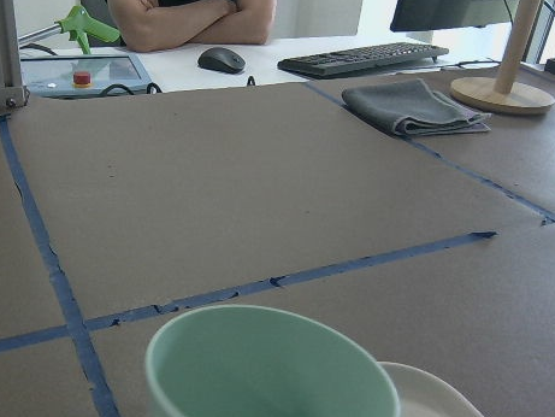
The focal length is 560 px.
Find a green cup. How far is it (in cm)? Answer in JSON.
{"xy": [273, 413], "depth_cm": 19.5}
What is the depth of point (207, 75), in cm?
116.3
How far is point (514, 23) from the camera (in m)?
0.695
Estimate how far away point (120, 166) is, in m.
0.502
